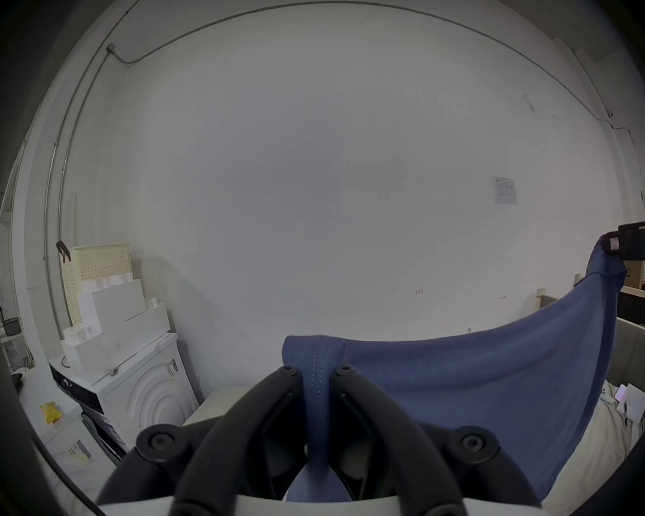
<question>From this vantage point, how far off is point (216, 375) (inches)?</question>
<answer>Roughly 39.8 in.</answer>
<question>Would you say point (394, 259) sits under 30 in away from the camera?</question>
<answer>no</answer>
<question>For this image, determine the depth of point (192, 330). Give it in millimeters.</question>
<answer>996 mm.</answer>
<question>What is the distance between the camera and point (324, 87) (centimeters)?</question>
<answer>89.6 cm, roughly.</answer>
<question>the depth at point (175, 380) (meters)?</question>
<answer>Approximately 0.777 m.</answer>
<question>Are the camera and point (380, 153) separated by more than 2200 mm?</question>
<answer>no</answer>
